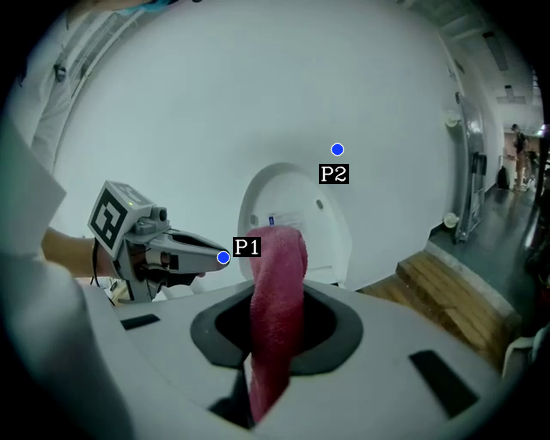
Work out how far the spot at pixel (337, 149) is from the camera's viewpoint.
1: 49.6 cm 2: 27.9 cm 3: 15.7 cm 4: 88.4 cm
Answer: 1
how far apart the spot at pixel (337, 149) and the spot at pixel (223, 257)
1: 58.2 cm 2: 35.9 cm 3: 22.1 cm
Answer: 1
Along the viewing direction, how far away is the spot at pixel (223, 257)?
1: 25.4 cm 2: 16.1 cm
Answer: 2
